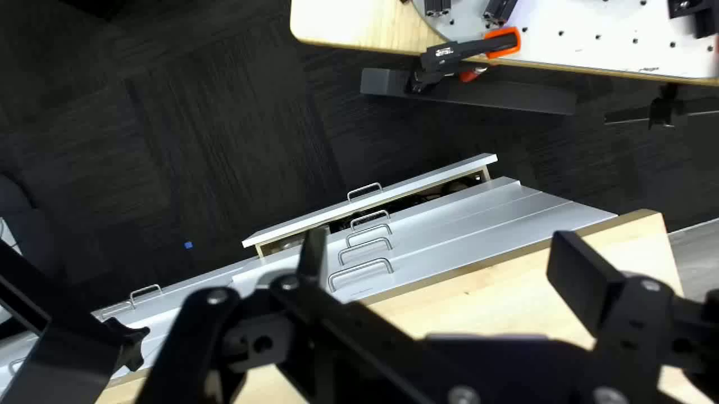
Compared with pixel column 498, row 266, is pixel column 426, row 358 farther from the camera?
no

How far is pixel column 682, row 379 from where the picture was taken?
Depth: 21.8 inches.

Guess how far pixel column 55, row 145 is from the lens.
Approximately 60.3 inches.

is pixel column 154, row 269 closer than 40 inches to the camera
no

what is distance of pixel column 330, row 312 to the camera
About 3.8 inches from the camera.

